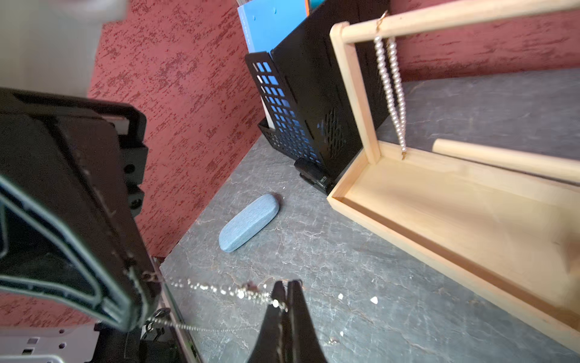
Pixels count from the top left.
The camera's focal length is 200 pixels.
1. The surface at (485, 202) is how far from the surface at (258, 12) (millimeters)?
~467 millimeters
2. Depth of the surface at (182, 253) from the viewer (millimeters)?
~552 millimeters
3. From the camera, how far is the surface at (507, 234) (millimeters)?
~261 millimeters
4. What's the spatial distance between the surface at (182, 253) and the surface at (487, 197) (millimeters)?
~650 millimeters
